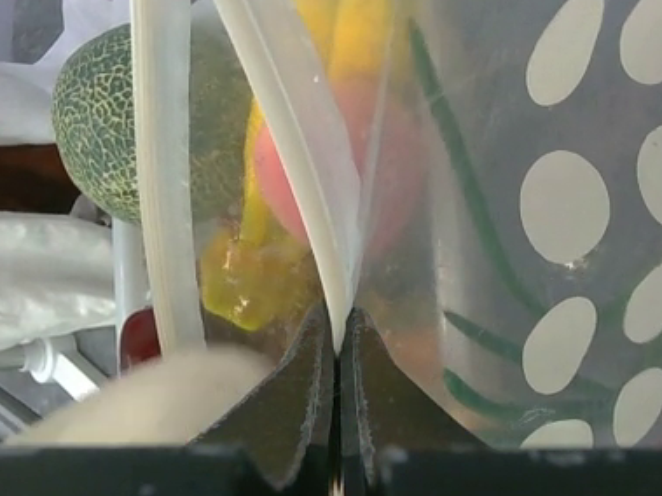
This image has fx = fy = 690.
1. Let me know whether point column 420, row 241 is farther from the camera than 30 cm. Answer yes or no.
no
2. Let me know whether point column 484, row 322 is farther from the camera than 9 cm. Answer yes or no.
yes
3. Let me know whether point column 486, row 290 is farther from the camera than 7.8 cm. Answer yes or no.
yes
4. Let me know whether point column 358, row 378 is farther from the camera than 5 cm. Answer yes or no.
yes
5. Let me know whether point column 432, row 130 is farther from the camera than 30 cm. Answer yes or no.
no
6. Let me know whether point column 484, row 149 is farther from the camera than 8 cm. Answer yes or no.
yes
